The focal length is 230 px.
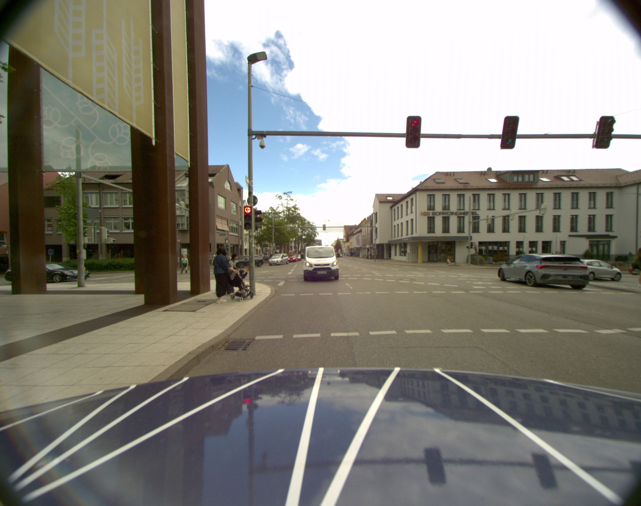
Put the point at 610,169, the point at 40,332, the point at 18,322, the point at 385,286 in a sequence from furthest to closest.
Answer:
the point at 610,169, the point at 385,286, the point at 18,322, the point at 40,332

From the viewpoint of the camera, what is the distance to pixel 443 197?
3207 cm

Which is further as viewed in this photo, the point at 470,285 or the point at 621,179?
the point at 621,179

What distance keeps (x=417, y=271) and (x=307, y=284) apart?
1149 cm

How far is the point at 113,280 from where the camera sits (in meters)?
17.3

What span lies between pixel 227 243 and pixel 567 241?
49574mm

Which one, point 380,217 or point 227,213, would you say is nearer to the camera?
point 227,213

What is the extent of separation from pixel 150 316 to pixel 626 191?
5307cm

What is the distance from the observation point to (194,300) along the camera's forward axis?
303 inches

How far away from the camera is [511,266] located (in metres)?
11.7

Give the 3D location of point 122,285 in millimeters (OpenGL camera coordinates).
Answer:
(-11131, -1709, -12594)

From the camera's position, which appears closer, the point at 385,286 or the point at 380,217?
the point at 385,286

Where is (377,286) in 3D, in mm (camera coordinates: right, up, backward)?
(2594, -1435, -10502)

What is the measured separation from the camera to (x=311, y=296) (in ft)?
28.1

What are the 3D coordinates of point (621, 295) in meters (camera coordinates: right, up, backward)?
(11.71, -1.55, -8.78)

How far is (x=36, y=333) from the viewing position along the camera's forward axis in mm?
4688

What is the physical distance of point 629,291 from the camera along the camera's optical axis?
909 cm

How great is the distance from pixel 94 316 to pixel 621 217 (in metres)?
54.2

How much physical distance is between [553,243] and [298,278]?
38.2 metres

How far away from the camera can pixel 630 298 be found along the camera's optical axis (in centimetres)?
810

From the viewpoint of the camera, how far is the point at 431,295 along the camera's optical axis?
832cm

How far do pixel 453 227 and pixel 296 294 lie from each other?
3049 centimetres

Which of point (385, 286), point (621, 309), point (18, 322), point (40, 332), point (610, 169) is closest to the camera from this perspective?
point (40, 332)
